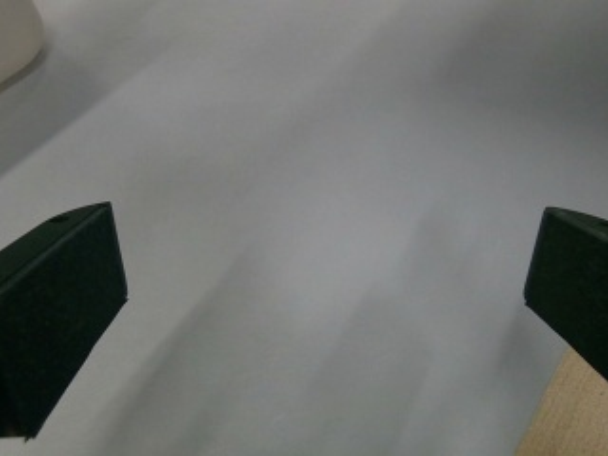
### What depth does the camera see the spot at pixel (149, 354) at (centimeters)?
11.6cm.

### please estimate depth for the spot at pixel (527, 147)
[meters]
0.154m.

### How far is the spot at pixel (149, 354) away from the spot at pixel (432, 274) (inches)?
3.4in.

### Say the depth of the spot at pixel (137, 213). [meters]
0.138m.

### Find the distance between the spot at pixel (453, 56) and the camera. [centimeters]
17.7cm.

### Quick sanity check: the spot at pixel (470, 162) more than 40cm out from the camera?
No.

